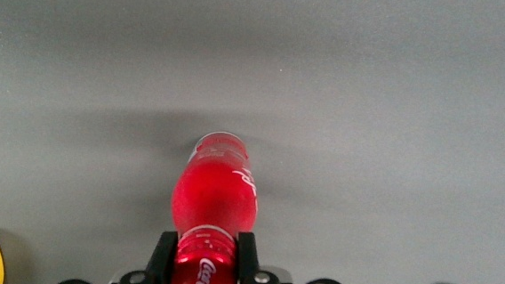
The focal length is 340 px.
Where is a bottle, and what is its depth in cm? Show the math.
Position in the image: (213, 200)
Edge pixels: (174, 222), (253, 222)
Span in pixels = 253 - 174 = 79 px
Real span ≈ 4.2 cm
Depth = focal length · real span / span in pixels = 340 · 4.2 / 79 = 18.1 cm
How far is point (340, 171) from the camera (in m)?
0.308
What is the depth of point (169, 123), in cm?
30.2
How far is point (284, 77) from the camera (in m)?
0.294
